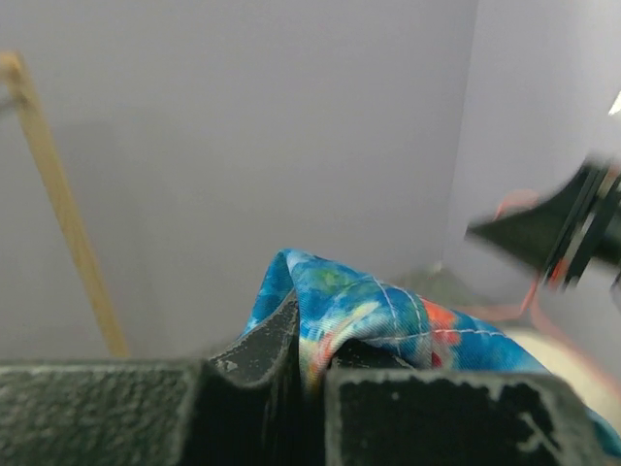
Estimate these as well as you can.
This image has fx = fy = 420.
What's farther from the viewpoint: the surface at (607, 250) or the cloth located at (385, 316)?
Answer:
the surface at (607, 250)
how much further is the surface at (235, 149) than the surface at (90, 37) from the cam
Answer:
6 inches
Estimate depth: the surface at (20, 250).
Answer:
27 inches
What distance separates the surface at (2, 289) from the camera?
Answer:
27 inches
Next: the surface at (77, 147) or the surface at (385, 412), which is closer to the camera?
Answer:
the surface at (385, 412)
